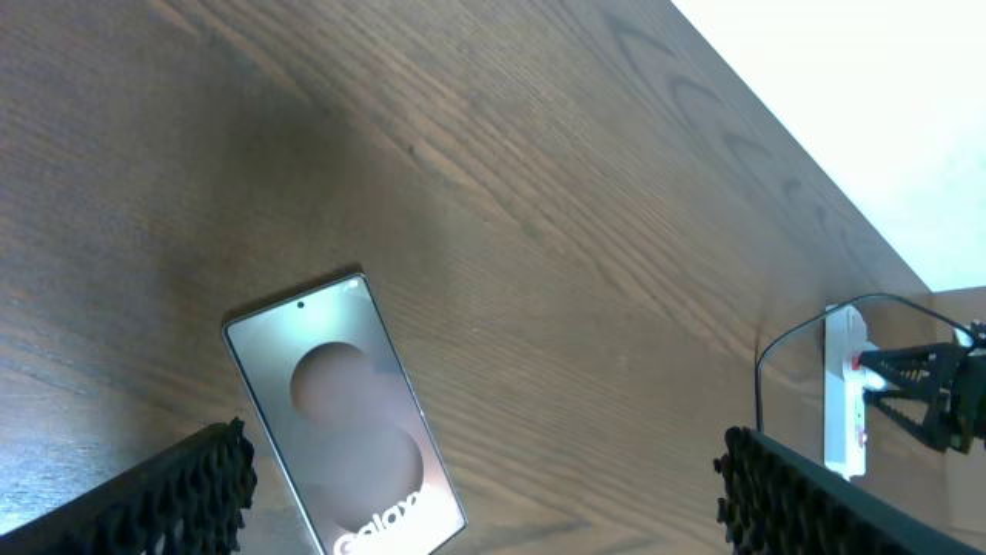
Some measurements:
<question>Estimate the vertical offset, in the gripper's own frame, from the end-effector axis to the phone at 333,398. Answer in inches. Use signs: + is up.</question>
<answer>-4.1</answer>
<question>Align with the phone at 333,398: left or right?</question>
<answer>left</answer>
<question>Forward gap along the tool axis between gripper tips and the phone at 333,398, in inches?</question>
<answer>5.6</answer>
